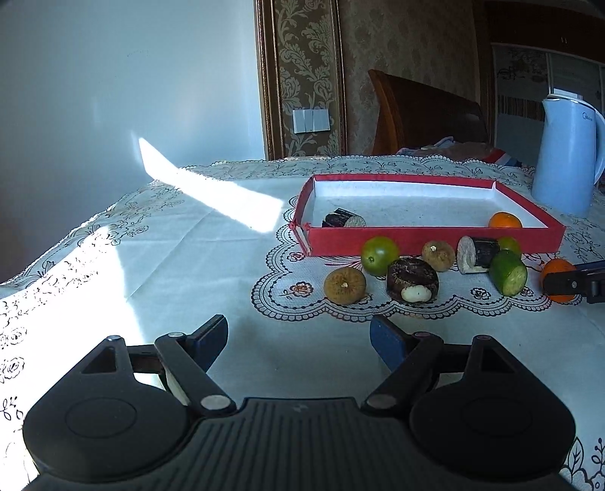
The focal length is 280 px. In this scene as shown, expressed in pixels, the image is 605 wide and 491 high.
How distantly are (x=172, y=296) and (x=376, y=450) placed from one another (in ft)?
0.692

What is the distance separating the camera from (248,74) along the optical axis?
2.621ft

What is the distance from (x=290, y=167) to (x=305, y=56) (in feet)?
1.911

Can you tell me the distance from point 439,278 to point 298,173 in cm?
41.2

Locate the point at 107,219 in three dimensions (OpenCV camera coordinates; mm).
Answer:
(-344, -58, 423)

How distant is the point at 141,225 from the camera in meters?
0.369

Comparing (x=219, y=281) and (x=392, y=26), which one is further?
(x=392, y=26)

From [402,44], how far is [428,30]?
1.427 feet

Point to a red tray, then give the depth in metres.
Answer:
(403, 241), 0.240 metres

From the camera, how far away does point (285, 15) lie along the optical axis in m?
0.746

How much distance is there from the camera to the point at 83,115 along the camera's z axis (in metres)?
0.573

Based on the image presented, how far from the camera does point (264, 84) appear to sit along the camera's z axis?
0.805 m

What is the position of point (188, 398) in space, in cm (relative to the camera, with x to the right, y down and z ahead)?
(-2.8, 3.8, 6.1)

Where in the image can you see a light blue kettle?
(567, 151)

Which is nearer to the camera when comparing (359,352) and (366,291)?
(359,352)

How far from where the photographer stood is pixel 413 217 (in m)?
0.333

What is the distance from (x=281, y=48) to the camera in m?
0.794

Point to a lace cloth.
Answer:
[151, 246]

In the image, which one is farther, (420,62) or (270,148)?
(420,62)

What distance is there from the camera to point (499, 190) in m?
0.364
